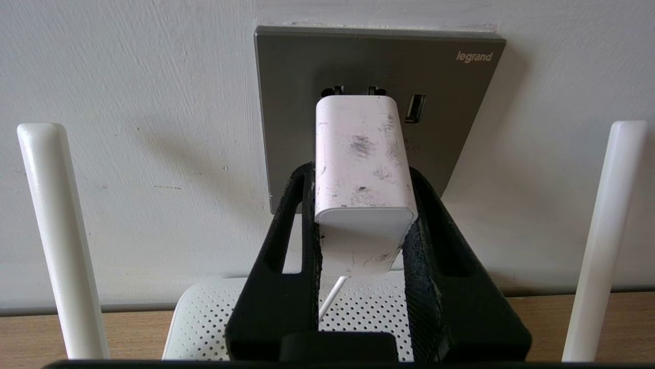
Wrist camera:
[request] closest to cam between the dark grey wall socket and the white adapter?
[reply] The white adapter
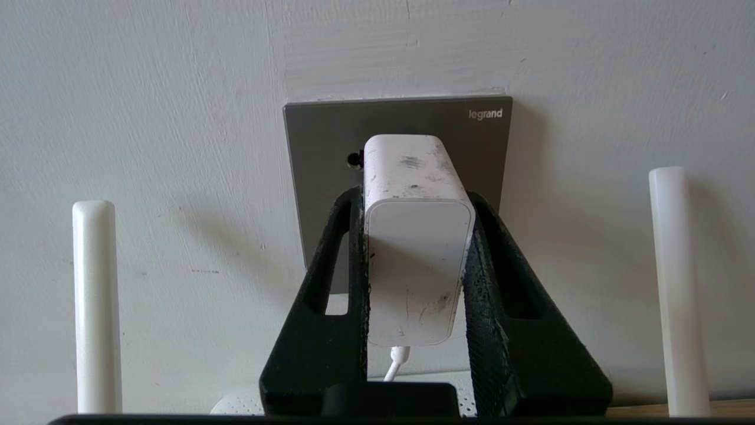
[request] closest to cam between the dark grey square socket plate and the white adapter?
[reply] The white adapter
